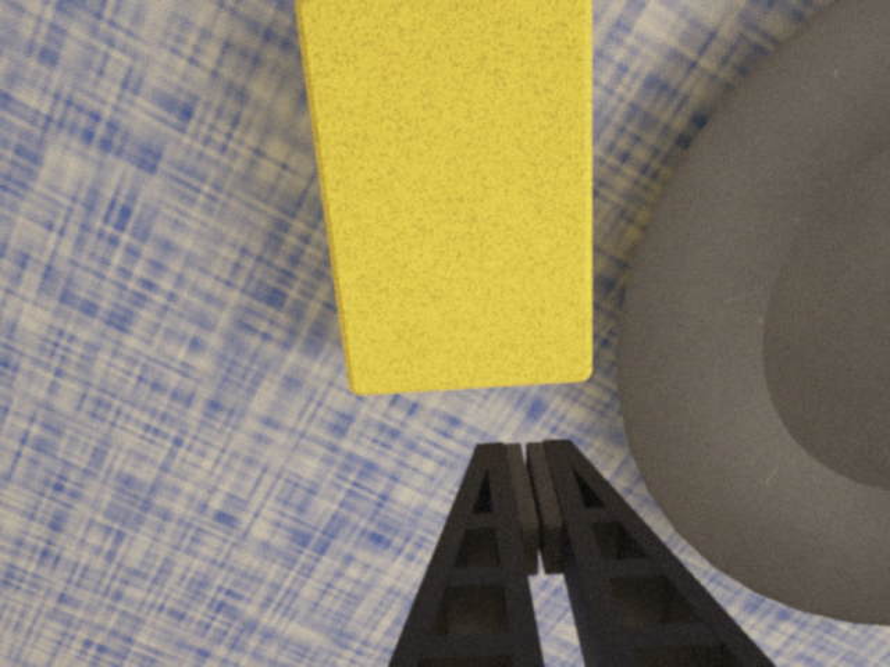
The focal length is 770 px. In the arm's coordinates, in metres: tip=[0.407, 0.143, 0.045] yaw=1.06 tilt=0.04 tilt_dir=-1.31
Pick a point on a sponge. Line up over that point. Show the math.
Sponge: pixel (455, 188)
Spot straight below the gripper: (488, 237)
Error right in the picture ≈ -0.009 m
Error up in the picture ≈ 0.014 m
Picture right, in the arm's axes = (cos(yaw), sin(yaw)) = (cos(1.06), sin(1.06)) = (0.489, 0.872)
Picture up, in the arm's axes = (-sin(yaw), cos(yaw)) = (-0.872, 0.489)
Move = error right * picture right + error up * picture up = -0.009 * (0.489, 0.872) + 0.014 * (-0.872, 0.489) = (-0.017, -0.001) m
Goal = tip + move = (0.407, 0.143) + (-0.017, -0.001) = (0.390, 0.142) m
Distance to move = sqrt((-0.017)^2 + (-0.001)^2) = 0.017 m
Lined up already (within 0.02 m)? 0.017 < 0.02, so yes
